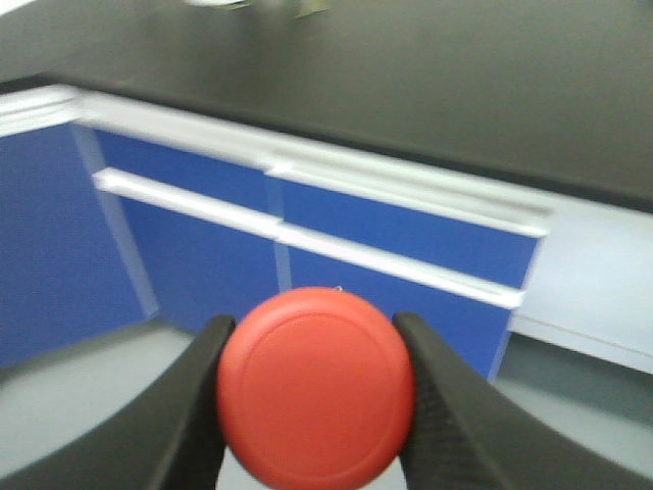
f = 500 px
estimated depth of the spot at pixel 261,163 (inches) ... 31.0
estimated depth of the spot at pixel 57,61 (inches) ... 34.5
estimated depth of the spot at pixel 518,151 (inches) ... 23.3
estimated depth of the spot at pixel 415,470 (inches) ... 4.0
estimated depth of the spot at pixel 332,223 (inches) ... 31.3
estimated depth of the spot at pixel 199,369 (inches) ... 3.6
